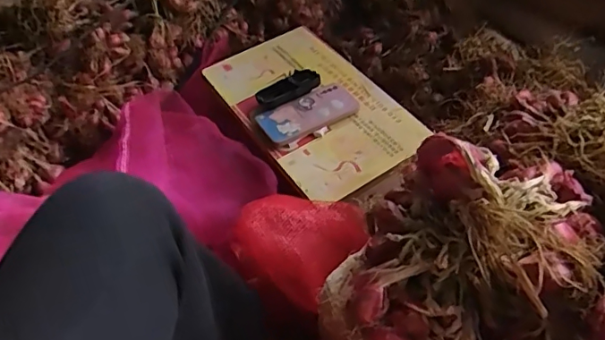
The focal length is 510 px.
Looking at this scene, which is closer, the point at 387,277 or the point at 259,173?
the point at 387,277

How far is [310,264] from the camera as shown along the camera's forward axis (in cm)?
67.1

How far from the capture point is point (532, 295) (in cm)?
38.2

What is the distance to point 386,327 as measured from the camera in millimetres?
432

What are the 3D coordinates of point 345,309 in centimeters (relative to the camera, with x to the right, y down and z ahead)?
(3.8, 12.1, 44.7)

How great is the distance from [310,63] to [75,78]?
423mm

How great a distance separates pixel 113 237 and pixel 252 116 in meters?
0.51

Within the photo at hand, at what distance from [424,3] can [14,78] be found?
2.895ft

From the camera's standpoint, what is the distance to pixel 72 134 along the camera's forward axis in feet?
3.07

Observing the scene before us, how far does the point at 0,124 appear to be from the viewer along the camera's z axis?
2.772ft

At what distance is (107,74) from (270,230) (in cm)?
50.7

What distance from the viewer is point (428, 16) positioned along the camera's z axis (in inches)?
47.04

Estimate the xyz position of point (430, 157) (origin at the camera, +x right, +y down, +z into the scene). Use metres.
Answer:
(0.107, -0.010, 0.432)

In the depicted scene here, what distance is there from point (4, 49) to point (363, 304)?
0.85 meters

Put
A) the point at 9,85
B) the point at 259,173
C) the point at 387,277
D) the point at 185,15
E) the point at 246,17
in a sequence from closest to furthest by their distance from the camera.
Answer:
the point at 387,277 → the point at 259,173 → the point at 9,85 → the point at 185,15 → the point at 246,17

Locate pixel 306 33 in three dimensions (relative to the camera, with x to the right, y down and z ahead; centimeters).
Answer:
(0.8, -27.1, 102.2)

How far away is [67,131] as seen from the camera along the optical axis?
36.47 inches

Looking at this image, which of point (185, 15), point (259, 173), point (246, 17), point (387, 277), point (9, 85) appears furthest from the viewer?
point (246, 17)

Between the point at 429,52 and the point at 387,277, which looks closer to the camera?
the point at 387,277

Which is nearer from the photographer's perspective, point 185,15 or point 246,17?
point 185,15

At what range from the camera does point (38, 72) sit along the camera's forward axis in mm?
913

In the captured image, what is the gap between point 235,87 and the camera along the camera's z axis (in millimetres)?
914

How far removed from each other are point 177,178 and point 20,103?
32.3cm
